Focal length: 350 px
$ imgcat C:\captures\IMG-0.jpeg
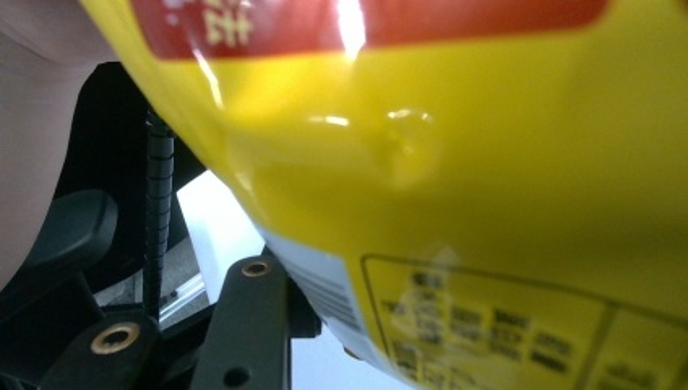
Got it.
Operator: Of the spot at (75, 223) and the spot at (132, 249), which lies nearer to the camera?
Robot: spot at (75, 223)
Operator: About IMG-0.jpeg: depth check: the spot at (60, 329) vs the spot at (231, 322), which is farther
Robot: spot at (60, 329)
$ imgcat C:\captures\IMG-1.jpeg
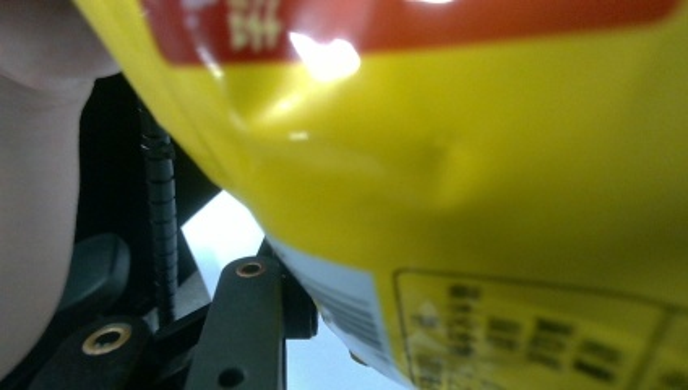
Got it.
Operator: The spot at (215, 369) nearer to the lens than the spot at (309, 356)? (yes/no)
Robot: yes
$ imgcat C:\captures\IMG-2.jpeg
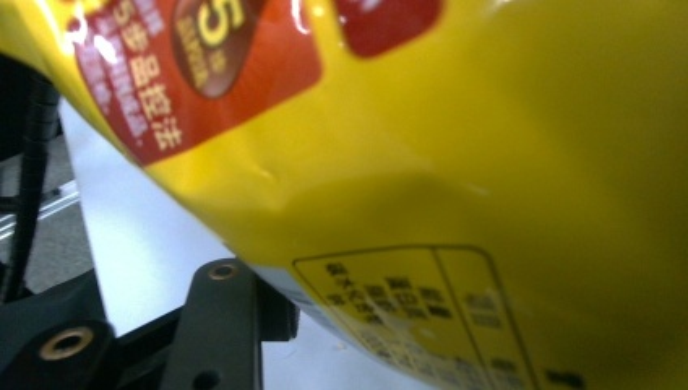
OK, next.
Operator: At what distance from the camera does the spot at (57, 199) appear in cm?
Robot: 106.7
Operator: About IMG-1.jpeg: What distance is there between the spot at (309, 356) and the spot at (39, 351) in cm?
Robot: 17.2
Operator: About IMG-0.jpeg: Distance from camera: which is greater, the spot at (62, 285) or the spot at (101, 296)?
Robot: spot at (101, 296)
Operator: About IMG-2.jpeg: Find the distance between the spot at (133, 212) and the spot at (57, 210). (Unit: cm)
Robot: 116.7
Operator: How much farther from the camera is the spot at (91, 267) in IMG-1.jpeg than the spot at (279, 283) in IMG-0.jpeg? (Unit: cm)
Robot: 16.2
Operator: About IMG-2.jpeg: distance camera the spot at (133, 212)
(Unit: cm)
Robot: 17.4
